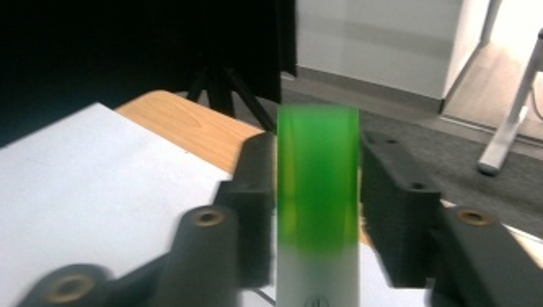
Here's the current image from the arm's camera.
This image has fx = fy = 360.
Prompt: What is the depth value of the point at x=168, y=31? Round it.
Response: 100 cm.

Prompt: Please estimate how far the green-capped tube near x=317, y=183 lies from the point at x=333, y=95. Round it.
Response: 138 cm.

Prompt: Is the point at x=370, y=211 more in the foreground than the point at x=353, y=35? Return a boolean.
Response: True

Prompt: Give me the direct distance from the point at x=297, y=77 to the point at x=494, y=82. Round it.
Response: 84 cm.

Prompt: Judging from the image, how far is the point at x=17, y=232 from the point at x=168, y=31? Round it.
Response: 78 cm.

Prompt: how far away is the green-capped tube near x=317, y=183 from the camera in this shot
Round it.
Response: 8 cm.

Prompt: Who's closer to the camera, the point at x=17, y=232 or the point at x=494, y=82?
Response: The point at x=17, y=232.

